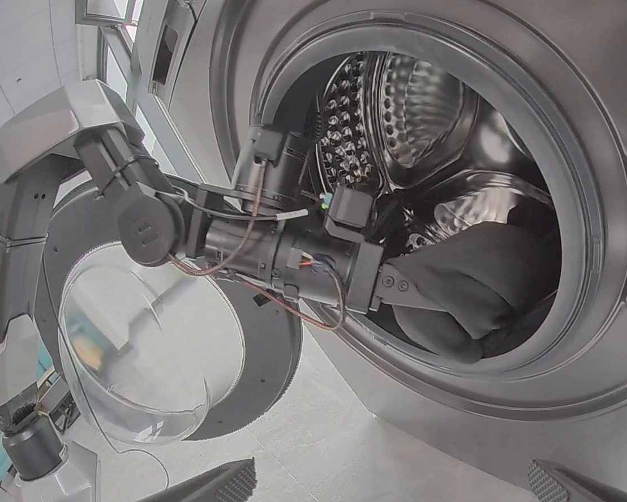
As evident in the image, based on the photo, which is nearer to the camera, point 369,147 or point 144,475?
point 369,147

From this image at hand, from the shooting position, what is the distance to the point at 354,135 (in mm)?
531

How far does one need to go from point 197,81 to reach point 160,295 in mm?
249

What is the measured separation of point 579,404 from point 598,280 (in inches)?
5.10

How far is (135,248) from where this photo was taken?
0.722 feet

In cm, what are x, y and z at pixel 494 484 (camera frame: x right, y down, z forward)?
(28.7, 38.5, 32.4)

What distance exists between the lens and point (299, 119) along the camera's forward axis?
286 mm

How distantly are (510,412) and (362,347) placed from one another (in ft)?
0.731

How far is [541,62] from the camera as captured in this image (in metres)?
0.094

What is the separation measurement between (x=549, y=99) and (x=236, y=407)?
53.3 cm

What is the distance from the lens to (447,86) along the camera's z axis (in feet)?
1.290

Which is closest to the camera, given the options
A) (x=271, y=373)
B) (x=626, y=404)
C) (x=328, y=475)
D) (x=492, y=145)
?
(x=626, y=404)

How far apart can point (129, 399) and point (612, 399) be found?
0.567m

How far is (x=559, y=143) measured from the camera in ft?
0.337

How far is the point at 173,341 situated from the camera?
0.374 meters

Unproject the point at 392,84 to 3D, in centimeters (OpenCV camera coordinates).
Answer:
(11.9, -28.8, 46.8)

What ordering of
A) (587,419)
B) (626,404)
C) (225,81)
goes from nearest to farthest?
(626,404) → (587,419) → (225,81)

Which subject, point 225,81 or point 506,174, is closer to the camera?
point 225,81

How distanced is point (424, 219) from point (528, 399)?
425mm

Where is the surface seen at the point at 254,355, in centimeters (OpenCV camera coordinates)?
(-9.1, 14.9, 42.1)

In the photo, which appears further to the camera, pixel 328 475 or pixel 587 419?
pixel 328 475

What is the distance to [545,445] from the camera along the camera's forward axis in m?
0.199

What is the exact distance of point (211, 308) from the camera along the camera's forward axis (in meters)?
0.386
